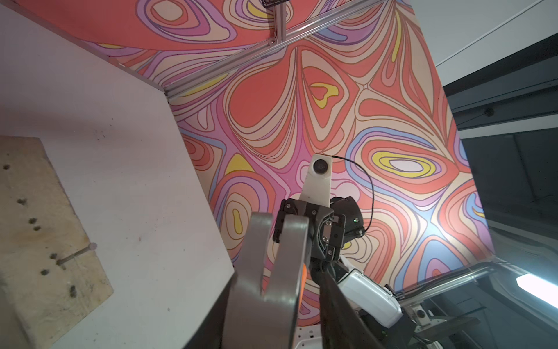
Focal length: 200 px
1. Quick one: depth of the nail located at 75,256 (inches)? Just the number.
8.9
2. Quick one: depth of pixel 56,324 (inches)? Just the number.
7.6
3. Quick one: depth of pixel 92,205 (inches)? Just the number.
12.0
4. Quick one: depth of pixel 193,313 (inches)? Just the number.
16.8
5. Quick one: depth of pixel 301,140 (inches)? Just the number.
29.0
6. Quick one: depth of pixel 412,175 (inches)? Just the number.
28.7
